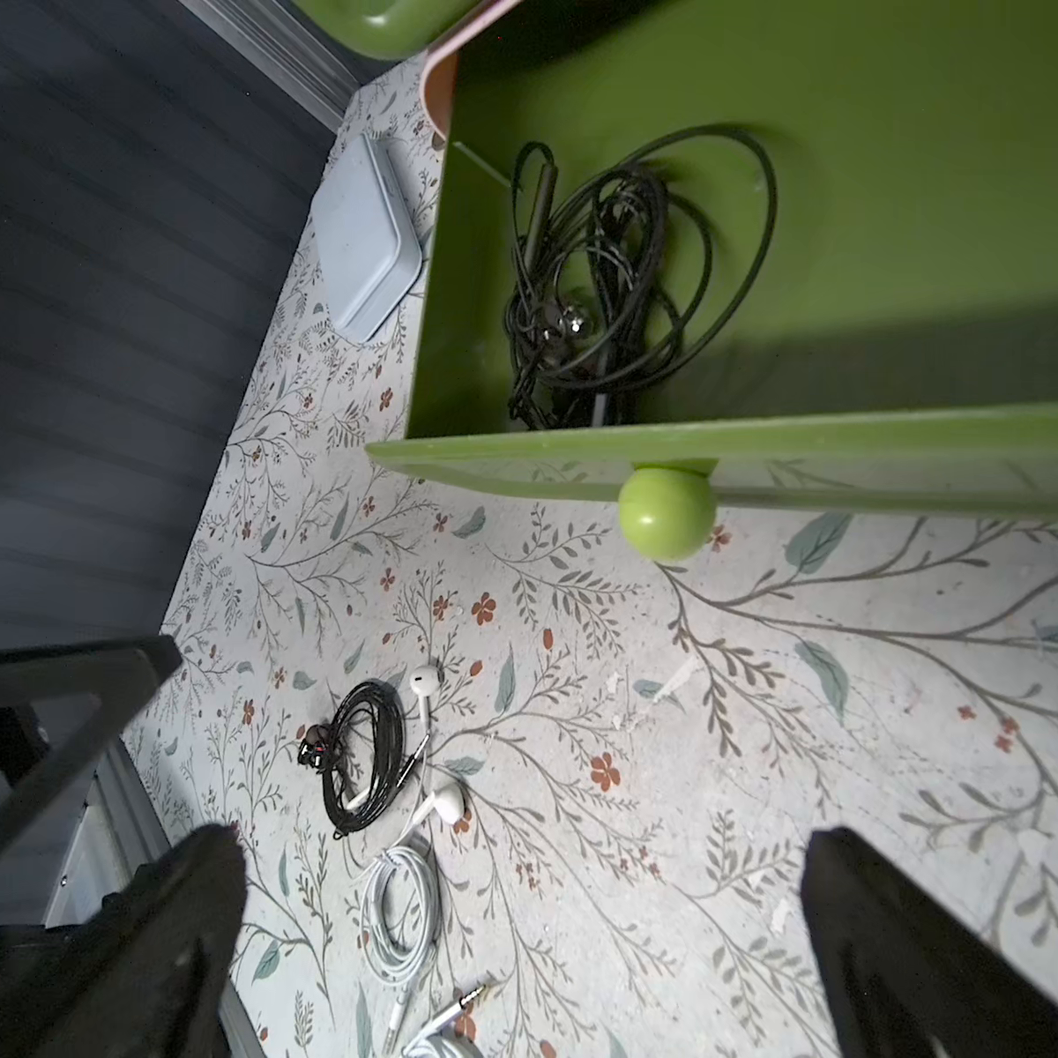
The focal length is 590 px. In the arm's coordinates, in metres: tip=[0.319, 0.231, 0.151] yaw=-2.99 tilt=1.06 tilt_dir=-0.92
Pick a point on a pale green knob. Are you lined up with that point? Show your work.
Pale green knob: pixel (669, 509)
Where the gripper would land if lowered vertically: (813, 830)
Error right in the image ≈ 0.012 m (measured parallel to the ground, though from here the point appears left of the landing spot)
Error up in the image ≈ 0.065 m
Image right, in the arm's axes = (cos(yaw), sin(yaw)) = (cos(-2.99), sin(-2.99)) = (-0.989, -0.151)
Image up, in the arm's axes = (-sin(yaw), cos(yaw)) = (0.151, -0.989)
Move = error right * image right + error up * image up = 0.012 * (-0.989, -0.151) + 0.065 * (0.151, -0.989) = (-0.002, -0.066) m
Target = tip + move = (0.319, 0.231) + (-0.002, -0.066) = (0.317, 0.165) m
Distance to move = sqrt((-0.002)^2 + (-0.066)^2) = 0.066 m
Lined up (within 0.02 m)? 0.066 >= 0.02, so no
